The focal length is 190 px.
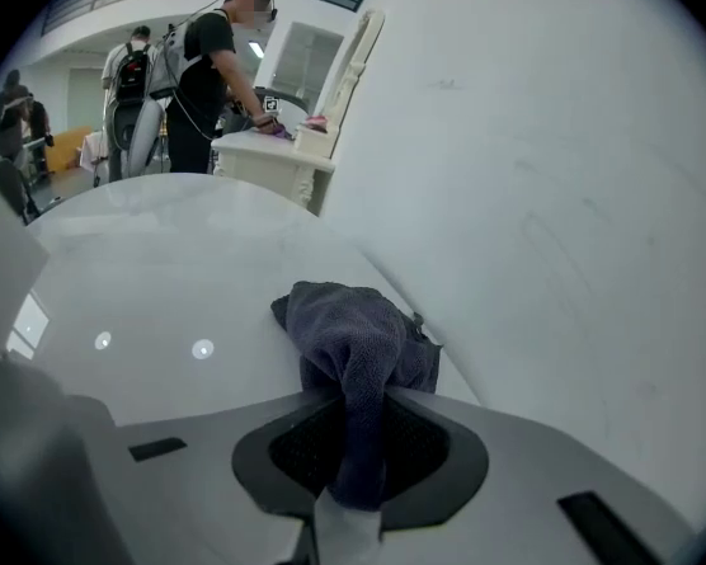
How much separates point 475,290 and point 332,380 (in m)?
0.136

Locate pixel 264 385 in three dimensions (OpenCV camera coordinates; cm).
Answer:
(-5.3, 6.0, 9.9)

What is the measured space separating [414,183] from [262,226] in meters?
0.203

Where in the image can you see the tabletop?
(150, 267)

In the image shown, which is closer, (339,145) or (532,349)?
(532,349)

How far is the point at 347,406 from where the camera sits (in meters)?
0.088

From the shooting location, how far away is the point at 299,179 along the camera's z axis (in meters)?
0.692

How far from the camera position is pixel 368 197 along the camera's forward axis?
359 mm

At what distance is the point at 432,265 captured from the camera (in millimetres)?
197

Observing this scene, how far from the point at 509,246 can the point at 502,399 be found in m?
0.119

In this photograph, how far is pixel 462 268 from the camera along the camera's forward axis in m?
0.160

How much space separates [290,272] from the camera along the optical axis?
0.584 feet

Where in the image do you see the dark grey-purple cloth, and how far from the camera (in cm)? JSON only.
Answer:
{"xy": [348, 334], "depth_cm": 9.9}

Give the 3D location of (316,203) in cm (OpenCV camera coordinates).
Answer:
(-15.9, -34.3, 80.7)

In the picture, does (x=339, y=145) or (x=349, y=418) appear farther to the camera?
(x=339, y=145)

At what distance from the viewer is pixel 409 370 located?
4.24 inches

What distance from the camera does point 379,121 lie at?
358mm

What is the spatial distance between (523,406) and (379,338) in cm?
12.2

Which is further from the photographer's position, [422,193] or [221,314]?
[422,193]
